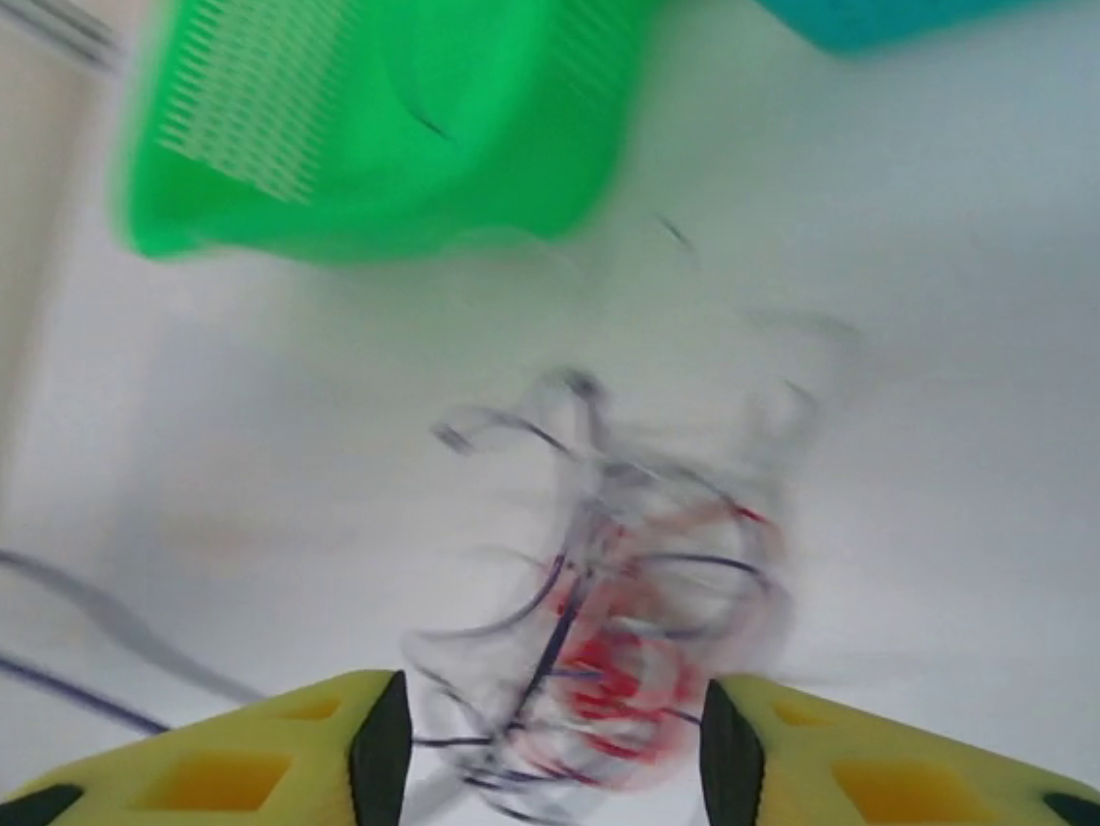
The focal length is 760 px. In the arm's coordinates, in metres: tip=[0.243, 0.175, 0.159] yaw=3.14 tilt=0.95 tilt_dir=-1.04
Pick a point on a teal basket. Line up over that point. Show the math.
Teal basket: pixel (843, 12)
Going straight down, the gripper lands at: (864, 696)
Offset right in the picture ≈ 0.026 m (measured in the arm's xy plane; from this camera angle, the point appears left of the landing spot)
Offset up in the picture ≈ 0.192 m
Picture right, in the arm's axes = (cos(yaw), sin(yaw)) = (cos(3.14), sin(3.14)) = (-1.000, 0.002)
Picture up, in the arm's axes = (-sin(yaw), cos(yaw)) = (-0.002, -1.000)
Move = offset right × picture right + offset up × picture up = 0.026 × (-1.000, 0.002) + 0.192 × (-0.002, -1.000) = (-0.026, -0.192) m
Target = tip + move = (0.243, 0.175) + (-0.026, -0.192) = (0.217, -0.017) m
Length of the move = √((-0.026)² + (-0.192)²) = 0.194 m
Lined up already (within 0.02 m)? 0.194 ≥ 0.02, so no
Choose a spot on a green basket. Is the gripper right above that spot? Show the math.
Green basket: pixel (331, 118)
Going straight down, the gripper lands at: (864, 696)
Offset right in the picture ≈ -0.245 m
Offset up in the picture ≈ 0.304 m
Picture right, in the arm's axes = (cos(yaw), sin(yaw)) = (cos(3.14), sin(3.14)) = (-1.000, 0.002)
Picture up, in the arm's axes = (-sin(yaw), cos(yaw)) = (-0.002, -1.000)
Move = offset right × picture right + offset up × picture up = -0.245 × (-1.000, 0.002) + 0.304 × (-0.002, -1.000) = (0.244, -0.304) m
Target = tip + move = (0.243, 0.175) + (0.244, -0.304) = (0.487, -0.129) m
Length of the move = √(0.244² + (-0.304)²) = 0.390 m
Lined up (within 0.02 m)? 0.390 ≥ 0.02, so no
